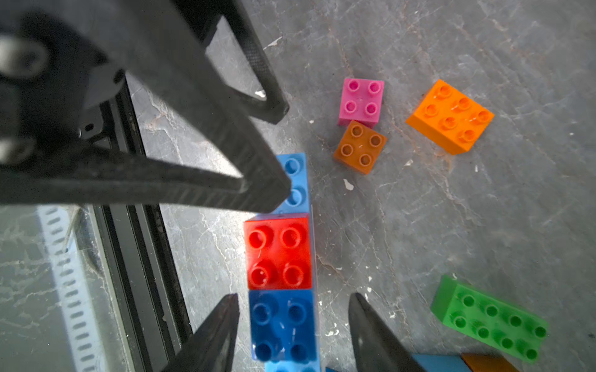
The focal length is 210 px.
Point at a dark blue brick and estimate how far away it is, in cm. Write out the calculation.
Position in the image: (283, 321)
Endpoints: (251, 328), (314, 325)
Apparent size = √((314 − 251)² + (328 − 325)²) = 63 px
Actual size ≈ 2.8 cm
Depth = focal length × actual size ÷ apparent size = 210 × 2.8 ÷ 63 = 9.3 cm
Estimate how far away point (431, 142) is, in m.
0.18
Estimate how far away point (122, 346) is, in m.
0.21
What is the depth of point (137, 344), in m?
0.22
